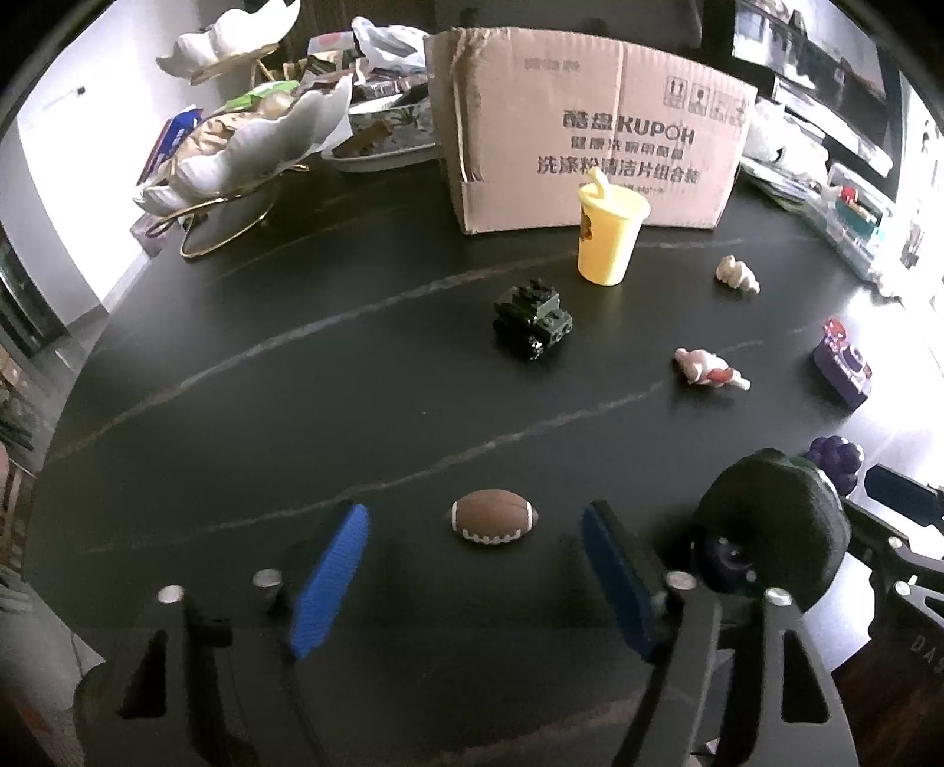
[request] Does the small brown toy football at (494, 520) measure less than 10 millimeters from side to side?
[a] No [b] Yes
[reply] a
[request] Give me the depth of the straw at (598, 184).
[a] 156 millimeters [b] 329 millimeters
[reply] a
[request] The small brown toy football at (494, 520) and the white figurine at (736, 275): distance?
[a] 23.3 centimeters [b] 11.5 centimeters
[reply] a
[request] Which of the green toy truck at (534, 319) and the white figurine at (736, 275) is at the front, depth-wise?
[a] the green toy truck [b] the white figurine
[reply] a
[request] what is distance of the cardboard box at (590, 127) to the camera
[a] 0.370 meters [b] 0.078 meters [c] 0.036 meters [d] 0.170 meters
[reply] d
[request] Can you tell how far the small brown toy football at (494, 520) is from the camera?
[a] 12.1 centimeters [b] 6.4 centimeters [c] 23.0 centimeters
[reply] a
